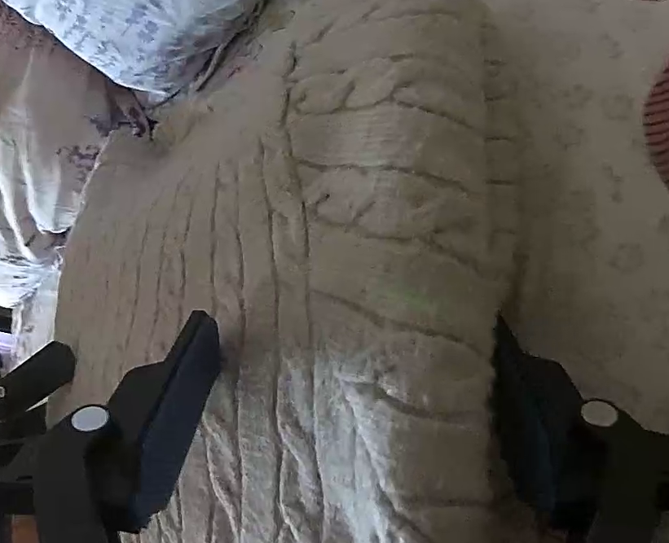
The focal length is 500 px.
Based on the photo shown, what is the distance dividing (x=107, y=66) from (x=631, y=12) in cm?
28.2

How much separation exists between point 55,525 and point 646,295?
11.4 centimetres

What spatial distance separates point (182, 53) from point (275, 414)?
224 millimetres

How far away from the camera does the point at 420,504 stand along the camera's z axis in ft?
0.28

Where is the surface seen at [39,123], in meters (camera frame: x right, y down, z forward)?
(-0.211, -0.097, 0.303)

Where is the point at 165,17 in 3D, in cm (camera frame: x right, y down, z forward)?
(-9.0, -12.9, 22.7)

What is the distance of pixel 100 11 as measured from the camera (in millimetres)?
225

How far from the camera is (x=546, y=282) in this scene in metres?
0.11

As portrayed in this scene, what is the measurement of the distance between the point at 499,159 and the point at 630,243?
4.2 centimetres

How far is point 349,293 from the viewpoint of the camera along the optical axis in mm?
103

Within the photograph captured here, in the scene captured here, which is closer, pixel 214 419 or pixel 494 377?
pixel 494 377

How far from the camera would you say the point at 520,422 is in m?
0.09

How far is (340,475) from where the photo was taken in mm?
95

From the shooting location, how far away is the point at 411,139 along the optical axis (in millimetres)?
105

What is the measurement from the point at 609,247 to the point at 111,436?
0.353 ft

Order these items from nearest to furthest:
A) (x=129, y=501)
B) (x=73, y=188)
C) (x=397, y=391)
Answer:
(x=129, y=501), (x=397, y=391), (x=73, y=188)

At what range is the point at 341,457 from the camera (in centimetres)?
9.5

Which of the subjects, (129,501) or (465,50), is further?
(465,50)

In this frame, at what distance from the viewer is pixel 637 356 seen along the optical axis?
0.09 meters

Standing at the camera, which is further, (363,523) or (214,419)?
(214,419)

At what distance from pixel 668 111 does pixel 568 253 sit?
0.135 feet

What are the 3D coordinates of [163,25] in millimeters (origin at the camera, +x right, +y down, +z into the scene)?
(-92, -127, 233)

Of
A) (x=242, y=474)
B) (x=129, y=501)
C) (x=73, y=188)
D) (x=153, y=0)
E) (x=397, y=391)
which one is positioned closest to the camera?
(x=129, y=501)
